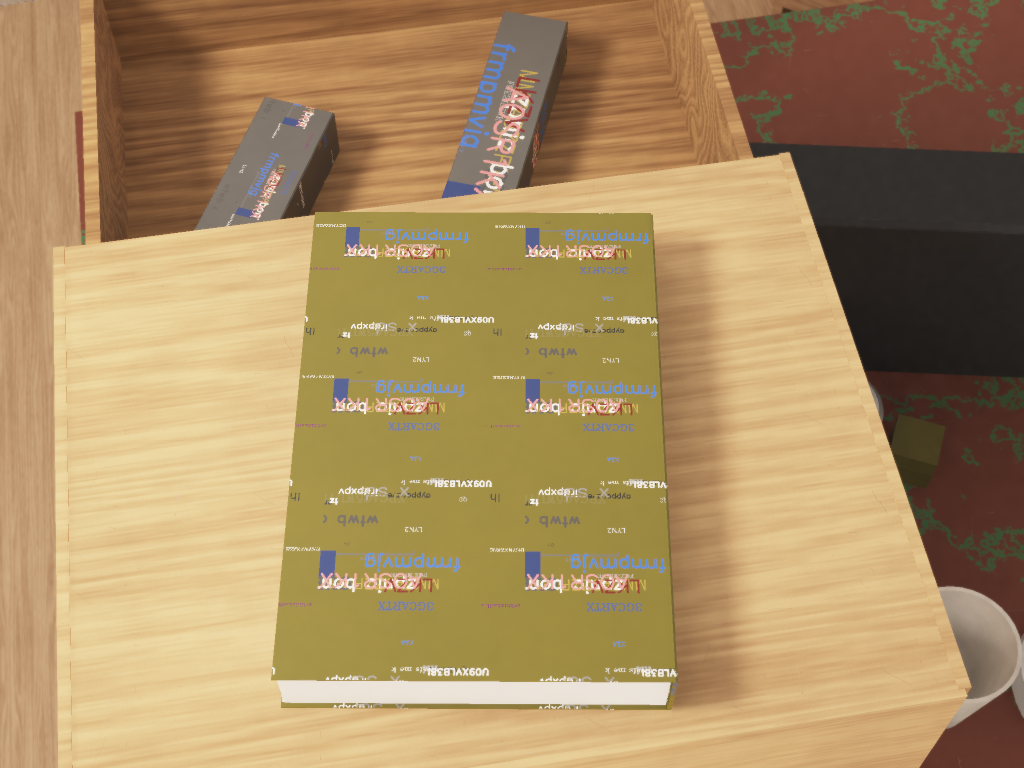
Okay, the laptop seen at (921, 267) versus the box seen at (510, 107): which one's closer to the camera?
box
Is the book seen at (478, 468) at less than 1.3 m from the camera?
yes
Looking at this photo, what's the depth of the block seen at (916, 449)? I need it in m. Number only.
1.231
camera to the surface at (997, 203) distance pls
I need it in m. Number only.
1.397
